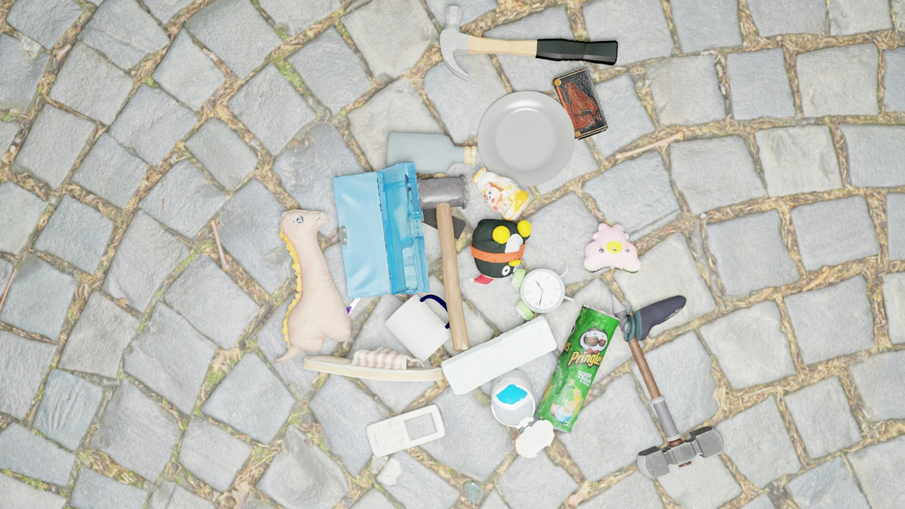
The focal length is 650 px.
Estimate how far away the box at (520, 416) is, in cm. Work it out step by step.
Edges: (497, 377), (536, 456)
True span across the line of sight ≈ 15.0 cm
Span in the image = √((536 - 497)² + (456 - 377)²) = 88 px
Depth = focal length × true span / span in the image = 650 × 15.0 / 88 = 110.8 cm
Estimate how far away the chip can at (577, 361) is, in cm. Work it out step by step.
Edges: (602, 311), (552, 424)
True span across the line of sight ≈ 21.8 cm
Span in the image = √((602 - 552)² + (424 - 311)²) = 124 px
Depth = focal length × true span / span in the image = 650 × 21.8 / 124 = 114.3 cm
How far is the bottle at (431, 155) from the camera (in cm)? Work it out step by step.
Edges: (387, 151), (475, 155)
True span across the line of sight ≈ 16.3 cm
Span in the image = √((475 - 387)² + (155 - 151)²) = 88 px
Depth = focal length × true span / span in the image = 650 × 16.3 / 88 = 120.4 cm
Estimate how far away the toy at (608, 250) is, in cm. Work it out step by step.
Edges: (583, 262), (640, 262)
True span across the line of sight ≈ 10.3 cm
Span in the image = 640 - 583 = 57 px
Depth = focal length × true span / span in the image = 650 × 10.3 / 57 = 117.5 cm
